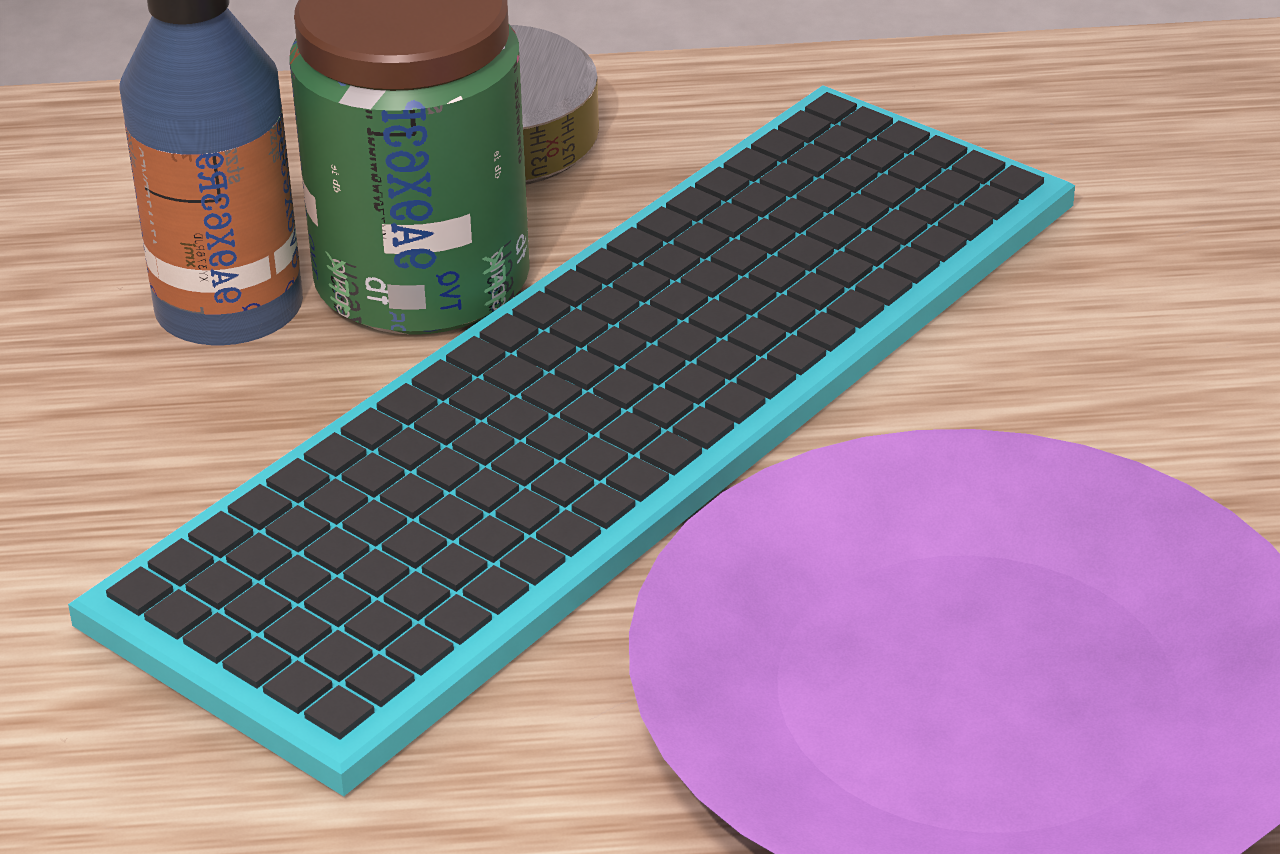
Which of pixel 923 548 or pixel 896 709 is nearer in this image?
pixel 896 709

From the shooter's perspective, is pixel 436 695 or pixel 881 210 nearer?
pixel 436 695

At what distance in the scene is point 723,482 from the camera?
0.98 m

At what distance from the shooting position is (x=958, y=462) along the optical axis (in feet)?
3.16

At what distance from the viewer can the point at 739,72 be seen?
1214 millimetres

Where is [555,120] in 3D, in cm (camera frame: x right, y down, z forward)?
(-3.5, -12.8, 112.6)

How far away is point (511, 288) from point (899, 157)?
18.1 cm

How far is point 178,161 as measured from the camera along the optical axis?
100.3cm

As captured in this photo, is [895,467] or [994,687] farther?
[895,467]

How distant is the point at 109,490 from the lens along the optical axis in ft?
3.23

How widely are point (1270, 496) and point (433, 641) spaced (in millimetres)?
310

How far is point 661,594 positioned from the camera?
0.91 meters

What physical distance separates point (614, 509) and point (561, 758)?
0.355 ft

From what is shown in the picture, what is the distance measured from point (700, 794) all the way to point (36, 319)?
0.39 meters

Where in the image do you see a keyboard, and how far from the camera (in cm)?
(562, 434), 98.0 cm

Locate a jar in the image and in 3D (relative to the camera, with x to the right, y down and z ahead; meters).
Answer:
(411, 159), at (-0.085, -0.100, 1.002)

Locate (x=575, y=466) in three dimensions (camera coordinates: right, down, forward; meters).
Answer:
(-0.023, 0.014, 0.968)

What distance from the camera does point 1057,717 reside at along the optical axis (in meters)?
0.88

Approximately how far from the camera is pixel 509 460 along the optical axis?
969 millimetres
